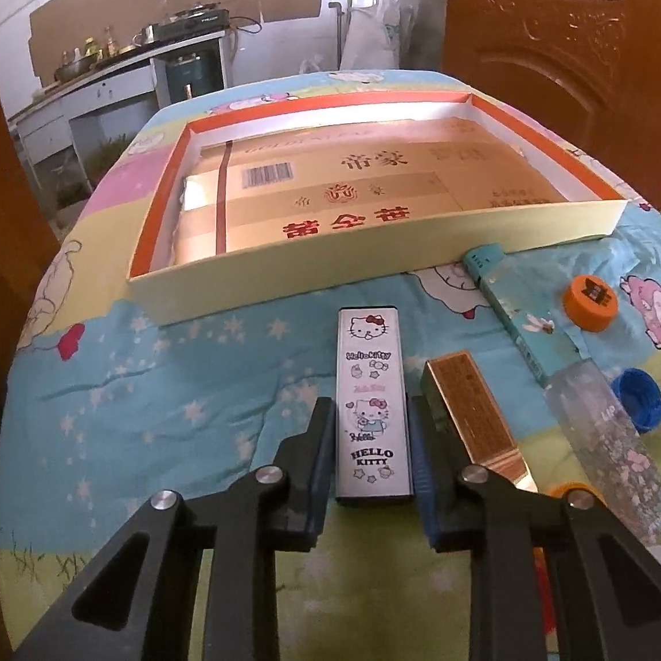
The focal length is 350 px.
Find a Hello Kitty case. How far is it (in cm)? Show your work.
Pixel: (371, 423)
Edge pixels: (336, 405), (405, 402)
Apparent size = sqrt((405 - 336)^2 + (405 - 402)^2) = 69 px
Actual size: about 2.3 cm
Distance = focal length * actual size / apparent size = 350 * 2.3 / 69 = 11.7 cm
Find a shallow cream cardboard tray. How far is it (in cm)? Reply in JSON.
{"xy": [171, 292], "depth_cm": 13.9}
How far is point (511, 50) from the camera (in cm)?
62.6
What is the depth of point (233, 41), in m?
1.30
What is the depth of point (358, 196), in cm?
21.9
